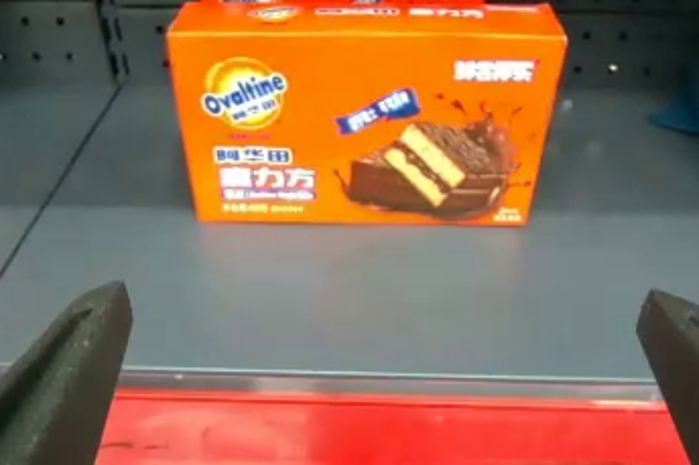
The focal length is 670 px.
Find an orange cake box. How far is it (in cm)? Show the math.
Pixel: (366, 112)
Opposite edges: (179, 112), (551, 114)
Apparent span = sqrt((551 - 179)^2 + (114 - 112)^2) = 372 px
Real span: about 18.7 cm
Depth = focal length * real span / apparent span = 670 * 18.7 / 372 = 33.7 cm
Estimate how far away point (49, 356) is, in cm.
9.8
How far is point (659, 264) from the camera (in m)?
0.348
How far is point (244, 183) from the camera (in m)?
0.354
